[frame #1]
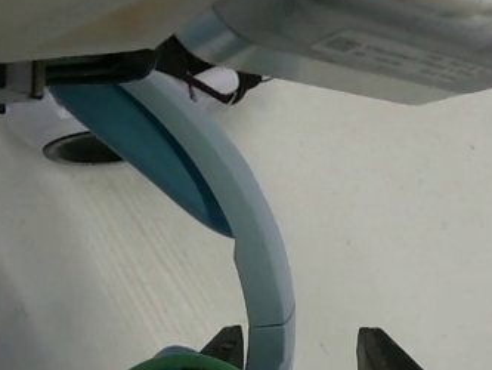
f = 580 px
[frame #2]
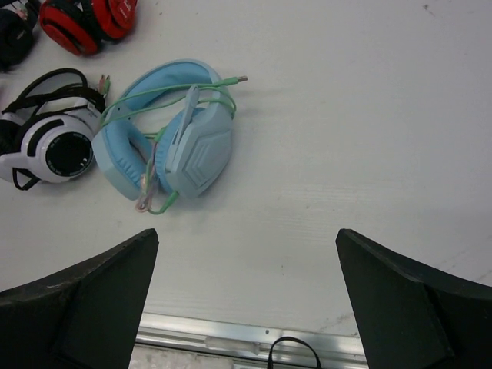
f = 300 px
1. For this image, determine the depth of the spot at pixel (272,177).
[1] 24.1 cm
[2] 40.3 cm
[2]
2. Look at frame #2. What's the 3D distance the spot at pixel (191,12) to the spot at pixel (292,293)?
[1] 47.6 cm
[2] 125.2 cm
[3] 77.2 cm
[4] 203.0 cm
[1]
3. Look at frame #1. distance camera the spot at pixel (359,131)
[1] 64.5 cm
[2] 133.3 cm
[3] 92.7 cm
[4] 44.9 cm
[4]
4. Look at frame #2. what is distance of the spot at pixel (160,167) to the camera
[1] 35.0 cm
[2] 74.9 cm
[1]
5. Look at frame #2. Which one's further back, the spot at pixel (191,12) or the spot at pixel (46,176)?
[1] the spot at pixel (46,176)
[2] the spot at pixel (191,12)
[2]
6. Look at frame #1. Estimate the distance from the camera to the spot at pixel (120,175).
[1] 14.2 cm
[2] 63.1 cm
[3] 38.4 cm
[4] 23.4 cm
[3]
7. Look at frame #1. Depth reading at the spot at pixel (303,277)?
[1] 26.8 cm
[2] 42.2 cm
[2]
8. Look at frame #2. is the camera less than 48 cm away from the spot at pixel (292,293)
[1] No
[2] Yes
[2]
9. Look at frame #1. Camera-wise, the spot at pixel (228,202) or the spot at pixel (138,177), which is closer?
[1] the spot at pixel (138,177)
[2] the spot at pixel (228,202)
[2]
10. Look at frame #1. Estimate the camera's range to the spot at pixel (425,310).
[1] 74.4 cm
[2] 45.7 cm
[2]
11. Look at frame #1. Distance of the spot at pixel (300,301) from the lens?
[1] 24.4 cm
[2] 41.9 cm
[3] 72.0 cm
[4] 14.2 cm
[2]
